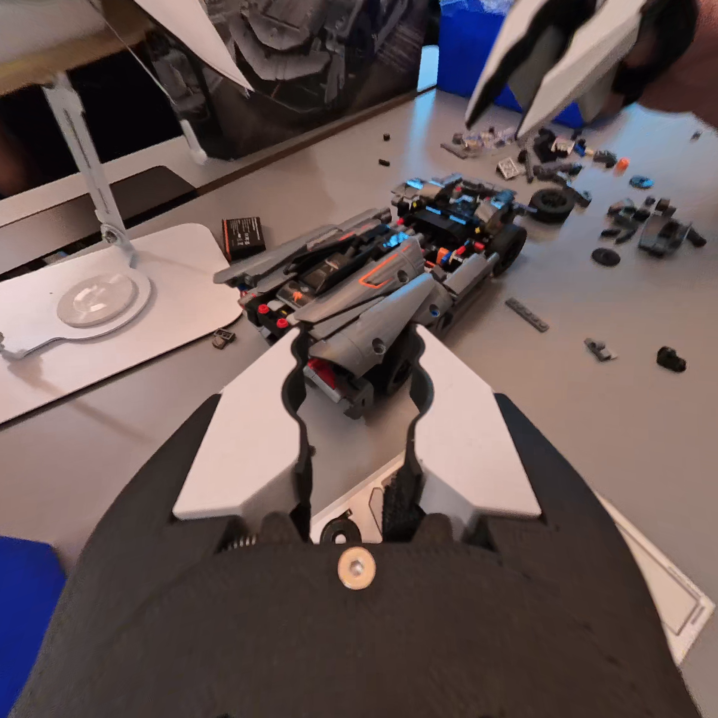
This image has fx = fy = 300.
more distant of the spot at pixel (398, 250) / the spot at pixel (466, 482) ... The spot at pixel (398, 250)
farther object (the spot at pixel (684, 277) | the spot at pixel (35, 88)) ... The spot at pixel (35, 88)
the spot at pixel (694, 222) camera range ... 32.1 centimetres
